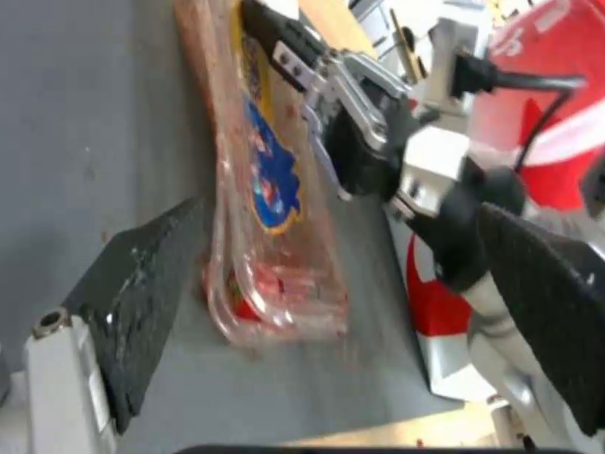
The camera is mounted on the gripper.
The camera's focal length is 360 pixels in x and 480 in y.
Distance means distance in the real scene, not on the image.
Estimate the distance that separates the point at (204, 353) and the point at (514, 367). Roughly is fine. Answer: About 194 mm apart.
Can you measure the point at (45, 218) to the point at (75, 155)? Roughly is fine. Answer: My estimate is 27 mm.
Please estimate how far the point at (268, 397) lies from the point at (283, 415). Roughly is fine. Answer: About 13 mm, straight-line.
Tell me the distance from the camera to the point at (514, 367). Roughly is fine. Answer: 228 mm.
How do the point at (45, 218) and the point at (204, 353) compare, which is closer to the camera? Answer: Going with the point at (45, 218).
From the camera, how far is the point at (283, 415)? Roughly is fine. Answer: 203 mm, roughly.
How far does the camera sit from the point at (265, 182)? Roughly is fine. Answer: 193 mm or so.
